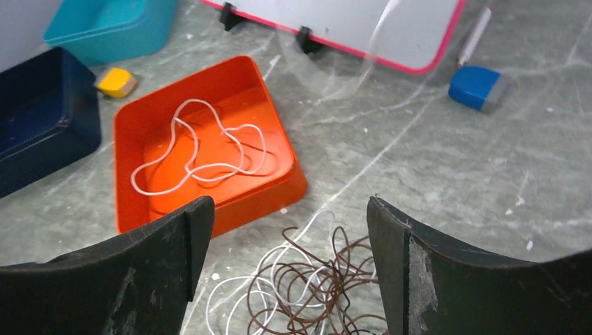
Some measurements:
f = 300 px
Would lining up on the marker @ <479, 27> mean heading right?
yes
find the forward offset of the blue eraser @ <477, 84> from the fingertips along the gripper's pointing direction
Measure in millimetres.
roughly 195 millimetres
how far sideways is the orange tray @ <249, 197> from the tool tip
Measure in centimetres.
left 4.3 centimetres
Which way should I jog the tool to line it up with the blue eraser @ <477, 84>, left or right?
right
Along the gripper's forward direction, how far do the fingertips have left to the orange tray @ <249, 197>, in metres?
roughly 0.078 metres
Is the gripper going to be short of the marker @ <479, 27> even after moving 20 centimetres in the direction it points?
yes
